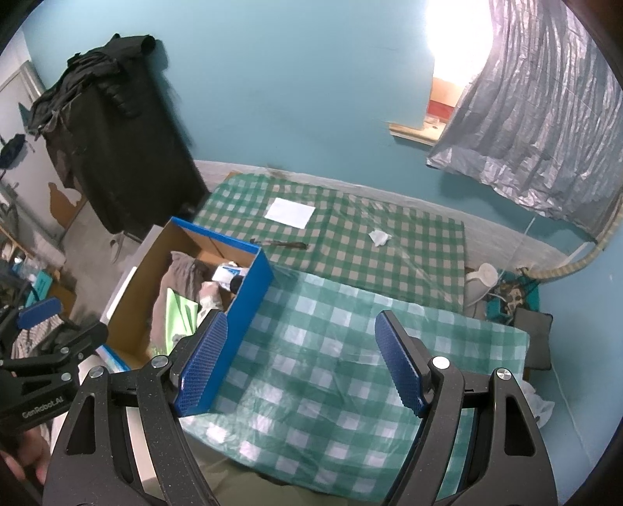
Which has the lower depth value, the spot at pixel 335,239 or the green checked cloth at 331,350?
the green checked cloth at 331,350
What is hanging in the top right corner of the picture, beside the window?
A shiny silver sheet
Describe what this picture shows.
Black gripper jaws with blue pads are seen in front of a table with green and white checked coverings and an open blue-edged box of cloths, in a room with blue walls and a silver sheet by the window.
